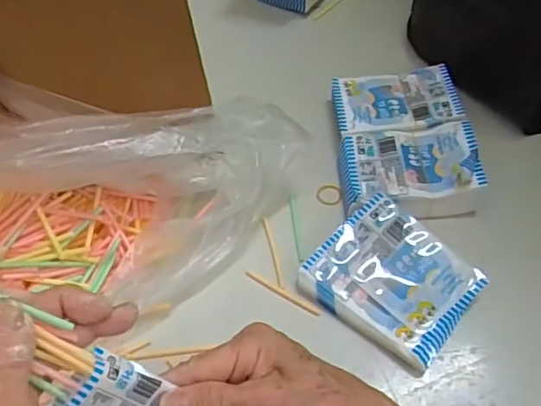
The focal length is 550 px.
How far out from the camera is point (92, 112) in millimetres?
381

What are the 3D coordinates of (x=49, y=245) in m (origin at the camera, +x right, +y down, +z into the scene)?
(-0.161, 0.031, 0.404)

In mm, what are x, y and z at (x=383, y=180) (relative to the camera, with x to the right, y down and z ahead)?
(90, -18, 440)

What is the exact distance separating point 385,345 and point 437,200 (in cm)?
12.6

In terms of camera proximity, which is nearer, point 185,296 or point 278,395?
point 278,395

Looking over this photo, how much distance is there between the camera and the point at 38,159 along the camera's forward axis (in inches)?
13.29

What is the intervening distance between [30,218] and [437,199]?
31.3cm

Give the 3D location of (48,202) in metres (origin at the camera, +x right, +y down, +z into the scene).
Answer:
(-0.172, 0.000, 0.430)

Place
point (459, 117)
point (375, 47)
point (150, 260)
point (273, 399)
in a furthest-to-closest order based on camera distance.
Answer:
point (375, 47) > point (459, 117) > point (150, 260) > point (273, 399)

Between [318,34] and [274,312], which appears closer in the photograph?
[274,312]

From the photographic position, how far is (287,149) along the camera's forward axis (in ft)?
1.429

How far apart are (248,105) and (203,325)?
17.0cm

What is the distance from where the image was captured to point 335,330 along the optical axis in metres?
0.398

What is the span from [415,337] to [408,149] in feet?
0.516

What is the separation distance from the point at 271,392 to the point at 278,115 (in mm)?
216

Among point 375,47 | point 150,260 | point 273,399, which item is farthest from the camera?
point 375,47

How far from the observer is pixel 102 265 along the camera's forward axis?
408mm

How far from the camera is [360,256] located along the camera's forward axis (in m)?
0.417

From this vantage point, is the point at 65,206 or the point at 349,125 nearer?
the point at 65,206

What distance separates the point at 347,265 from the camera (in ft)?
1.353

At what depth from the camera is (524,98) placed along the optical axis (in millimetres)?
462

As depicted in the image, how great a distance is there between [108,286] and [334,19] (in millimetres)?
370

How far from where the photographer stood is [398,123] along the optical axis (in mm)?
474
